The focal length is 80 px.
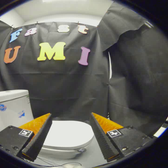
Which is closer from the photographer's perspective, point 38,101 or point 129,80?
point 129,80

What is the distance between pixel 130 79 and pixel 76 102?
2.645 feet

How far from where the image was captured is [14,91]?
345mm

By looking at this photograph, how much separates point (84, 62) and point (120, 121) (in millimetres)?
1021

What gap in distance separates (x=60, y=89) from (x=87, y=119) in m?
0.694

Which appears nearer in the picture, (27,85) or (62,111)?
(27,85)

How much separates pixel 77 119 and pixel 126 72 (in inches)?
40.94

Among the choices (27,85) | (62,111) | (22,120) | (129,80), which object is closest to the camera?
(22,120)

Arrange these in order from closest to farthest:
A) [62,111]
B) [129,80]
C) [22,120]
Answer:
[22,120]
[129,80]
[62,111]

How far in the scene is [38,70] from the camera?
87.8cm

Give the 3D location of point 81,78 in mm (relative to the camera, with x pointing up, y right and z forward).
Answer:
(90, -30, 1073)

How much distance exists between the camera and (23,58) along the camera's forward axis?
0.776 metres

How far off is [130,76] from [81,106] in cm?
82.2

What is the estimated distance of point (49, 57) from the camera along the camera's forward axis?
2.946ft

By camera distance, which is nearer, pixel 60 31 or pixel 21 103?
pixel 21 103

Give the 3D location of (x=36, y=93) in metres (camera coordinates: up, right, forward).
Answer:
(-0.158, -0.668, 0.900)

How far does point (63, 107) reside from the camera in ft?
3.418

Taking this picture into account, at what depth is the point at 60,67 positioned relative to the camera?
3.152 feet

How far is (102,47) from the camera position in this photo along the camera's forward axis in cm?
99.2

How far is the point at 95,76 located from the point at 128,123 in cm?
83.8

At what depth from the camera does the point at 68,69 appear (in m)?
1.003

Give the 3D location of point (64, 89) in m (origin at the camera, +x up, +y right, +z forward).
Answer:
(-0.091, -0.269, 1.019)

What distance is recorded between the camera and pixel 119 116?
0.735 meters
